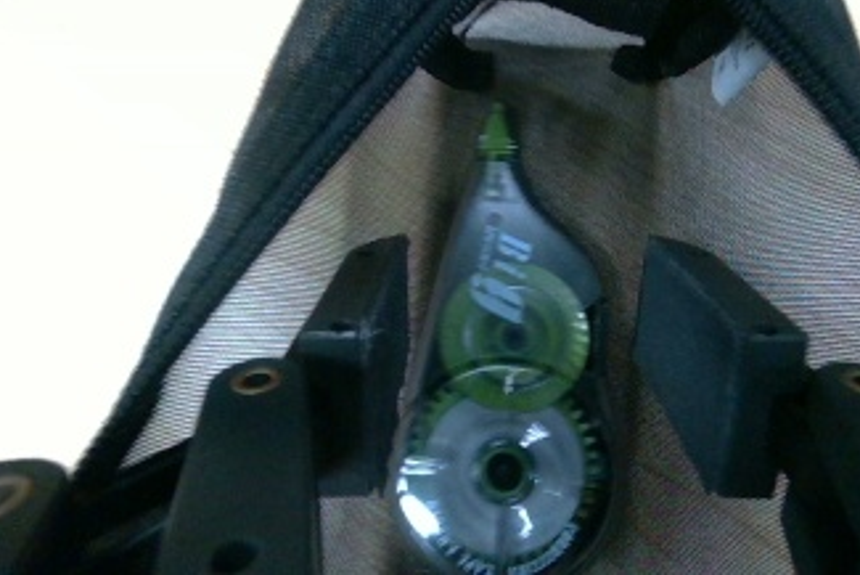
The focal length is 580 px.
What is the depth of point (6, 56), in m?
0.151
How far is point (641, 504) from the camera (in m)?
0.129
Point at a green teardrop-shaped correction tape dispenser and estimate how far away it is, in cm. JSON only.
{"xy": [501, 488], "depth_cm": 9.6}
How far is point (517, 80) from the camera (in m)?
0.139
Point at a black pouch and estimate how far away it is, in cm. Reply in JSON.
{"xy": [771, 178], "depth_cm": 13.3}
